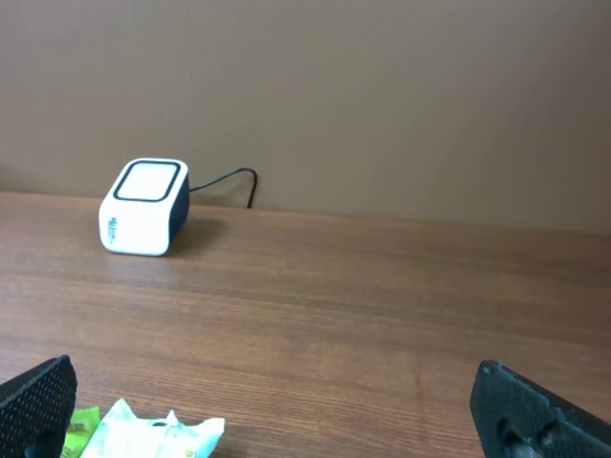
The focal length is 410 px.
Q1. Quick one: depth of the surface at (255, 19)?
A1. 519 mm from the camera.

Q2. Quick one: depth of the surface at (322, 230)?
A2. 567 mm from the camera.

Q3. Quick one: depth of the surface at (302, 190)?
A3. 617 mm from the camera.

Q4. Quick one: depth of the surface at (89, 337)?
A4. 359 mm from the camera.

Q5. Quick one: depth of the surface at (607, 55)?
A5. 510 mm from the camera.

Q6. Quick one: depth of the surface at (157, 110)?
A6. 581 mm from the camera.

